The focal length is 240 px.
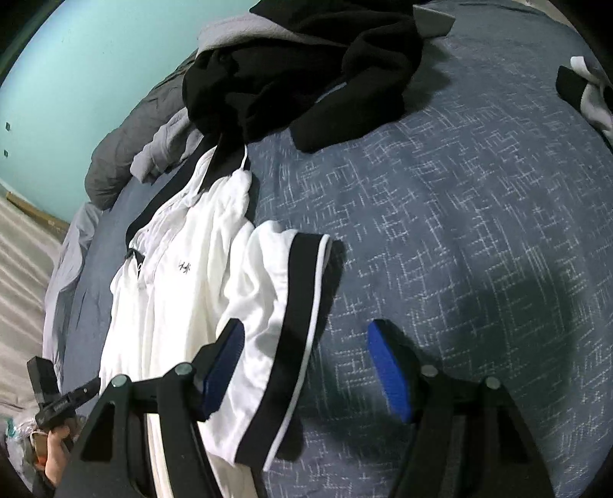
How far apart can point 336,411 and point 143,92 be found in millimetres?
1248

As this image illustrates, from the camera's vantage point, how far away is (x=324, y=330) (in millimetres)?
120

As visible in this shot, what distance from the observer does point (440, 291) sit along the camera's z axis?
100 mm

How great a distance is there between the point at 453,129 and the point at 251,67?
0.228 m

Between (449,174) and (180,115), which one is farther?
(180,115)

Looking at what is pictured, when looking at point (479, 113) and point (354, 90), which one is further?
point (354, 90)

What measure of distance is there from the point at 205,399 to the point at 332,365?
6.6 centimetres

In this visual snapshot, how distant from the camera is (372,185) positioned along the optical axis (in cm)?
14.4

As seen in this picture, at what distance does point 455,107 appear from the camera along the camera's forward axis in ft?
0.424

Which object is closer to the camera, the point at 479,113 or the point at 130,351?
the point at 479,113

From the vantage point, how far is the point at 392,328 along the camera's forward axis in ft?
0.341

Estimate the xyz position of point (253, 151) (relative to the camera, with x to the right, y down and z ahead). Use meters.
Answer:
(-0.060, -0.131, 0.250)

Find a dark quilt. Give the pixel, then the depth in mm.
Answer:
[115, 160], 634 mm

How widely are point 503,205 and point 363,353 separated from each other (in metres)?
0.111

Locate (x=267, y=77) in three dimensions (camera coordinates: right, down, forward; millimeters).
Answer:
(-43, -214, 207)

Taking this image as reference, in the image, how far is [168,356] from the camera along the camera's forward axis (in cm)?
15.7

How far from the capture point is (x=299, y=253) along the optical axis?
0.426ft

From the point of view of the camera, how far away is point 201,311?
0.158 metres
